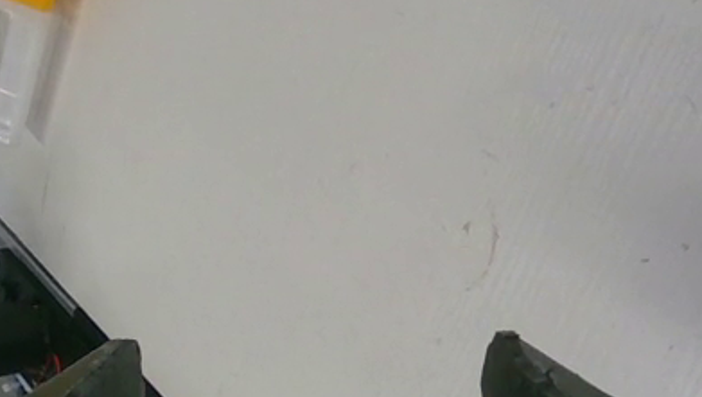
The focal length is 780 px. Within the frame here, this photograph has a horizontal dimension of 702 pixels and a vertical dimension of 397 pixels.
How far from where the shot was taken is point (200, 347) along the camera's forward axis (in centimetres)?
52.1

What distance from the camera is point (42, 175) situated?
658 millimetres

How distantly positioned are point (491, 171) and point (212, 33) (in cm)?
22.0

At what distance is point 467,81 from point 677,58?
0.315 feet

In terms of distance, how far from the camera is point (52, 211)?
2.129 feet

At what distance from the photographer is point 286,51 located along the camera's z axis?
1.489 ft

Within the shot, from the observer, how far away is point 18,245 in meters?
0.693

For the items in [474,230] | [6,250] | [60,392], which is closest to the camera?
[60,392]

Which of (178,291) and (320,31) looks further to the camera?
(178,291)

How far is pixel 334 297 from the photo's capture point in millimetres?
437

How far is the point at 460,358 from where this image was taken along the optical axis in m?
0.382

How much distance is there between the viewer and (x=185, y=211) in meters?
0.524

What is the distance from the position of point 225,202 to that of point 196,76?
3.36 inches

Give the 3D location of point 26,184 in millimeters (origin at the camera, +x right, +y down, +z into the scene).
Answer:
(-290, -12, 680)

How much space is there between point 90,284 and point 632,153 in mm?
444

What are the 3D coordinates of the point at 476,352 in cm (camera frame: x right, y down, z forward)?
(6.1, 7.6, 37.6)

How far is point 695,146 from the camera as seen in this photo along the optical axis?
0.307 m

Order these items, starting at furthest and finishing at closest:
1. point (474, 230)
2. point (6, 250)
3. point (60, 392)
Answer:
point (6, 250) → point (474, 230) → point (60, 392)

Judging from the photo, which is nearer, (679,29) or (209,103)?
(679,29)

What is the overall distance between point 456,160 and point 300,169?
107mm

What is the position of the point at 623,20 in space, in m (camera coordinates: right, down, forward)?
(0.110, -0.072, 0.325)

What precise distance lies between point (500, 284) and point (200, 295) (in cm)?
23.1

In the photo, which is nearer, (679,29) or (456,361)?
(679,29)
